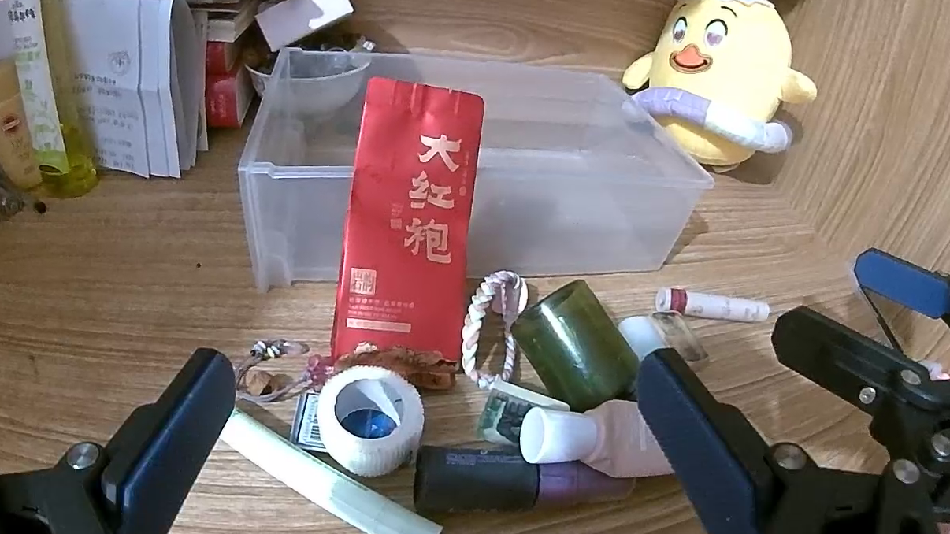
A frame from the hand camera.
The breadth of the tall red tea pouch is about 53mm.
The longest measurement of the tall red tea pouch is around 114mm.
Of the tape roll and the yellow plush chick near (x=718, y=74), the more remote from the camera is the yellow plush chick.
